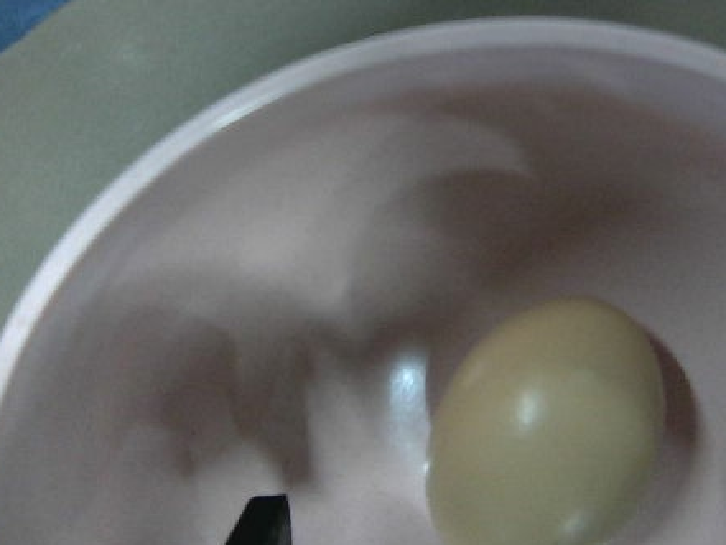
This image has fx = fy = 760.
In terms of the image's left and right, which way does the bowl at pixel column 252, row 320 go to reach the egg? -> right
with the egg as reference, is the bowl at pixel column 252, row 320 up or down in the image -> up
